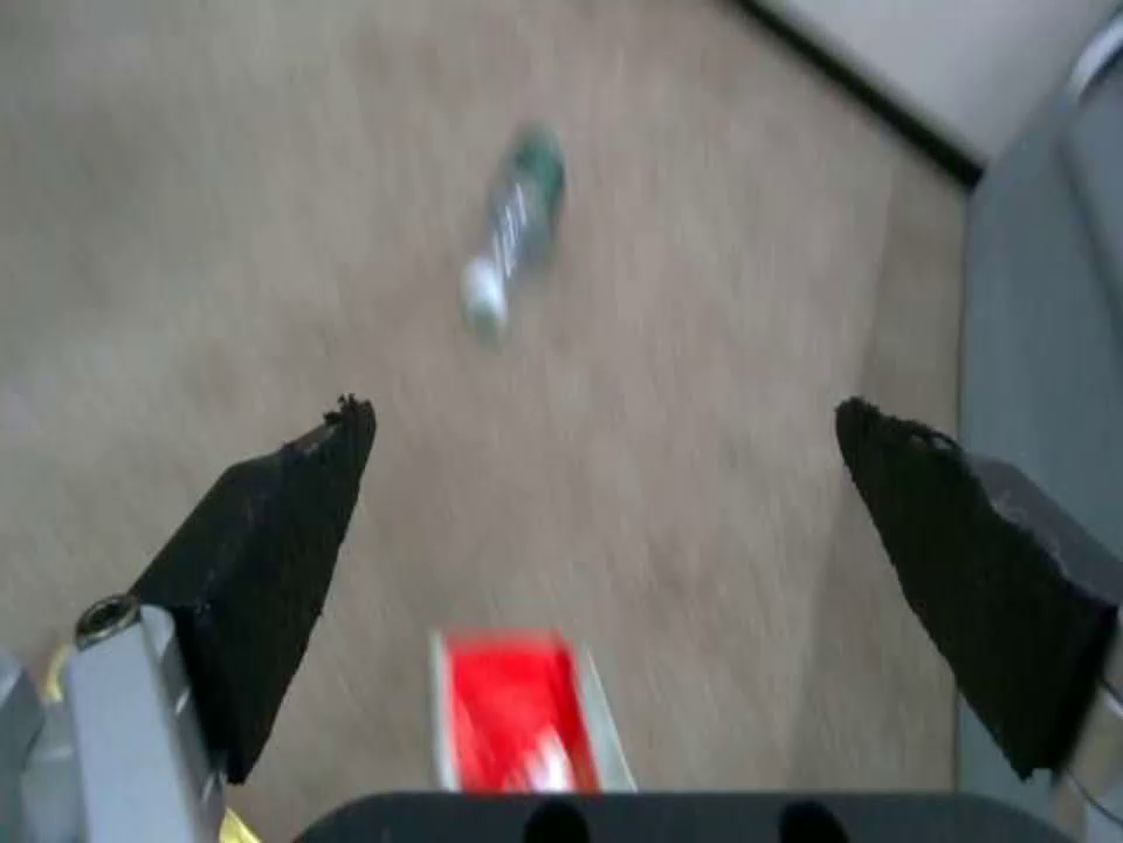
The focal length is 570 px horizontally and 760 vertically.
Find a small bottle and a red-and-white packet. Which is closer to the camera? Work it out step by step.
Small bottle: at (524, 200), depth ~ 47.8 cm
Red-and-white packet: at (524, 724), depth ~ 28.9 cm
Compare the depths: 28.9 < 47.8
Closer: red-and-white packet
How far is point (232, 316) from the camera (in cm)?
38.4
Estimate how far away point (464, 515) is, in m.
0.373
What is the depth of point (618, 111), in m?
0.746
